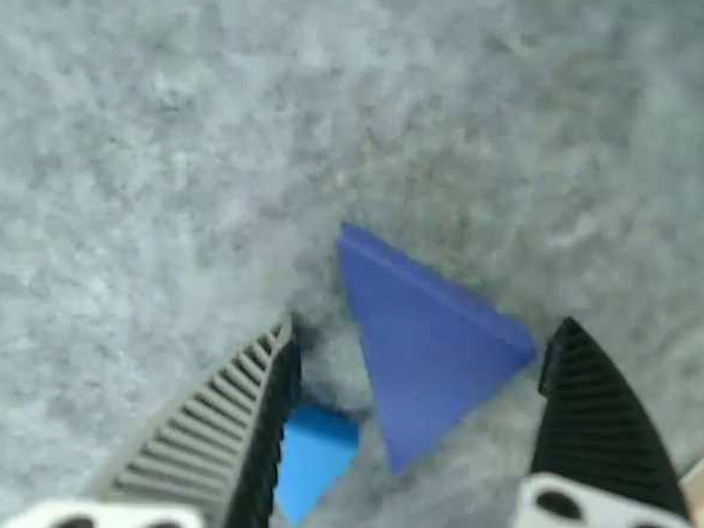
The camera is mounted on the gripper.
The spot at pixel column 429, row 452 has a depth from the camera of 4.9 inches.
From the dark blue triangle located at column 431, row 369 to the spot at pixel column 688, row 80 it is 2.6 inches.
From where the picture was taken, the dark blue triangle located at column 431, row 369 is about 4.1 inches away.
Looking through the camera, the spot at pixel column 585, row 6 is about 3.2 inches away.
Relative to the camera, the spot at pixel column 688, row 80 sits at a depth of 3.4 inches.
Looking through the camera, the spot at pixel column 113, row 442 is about 4.8 inches away.
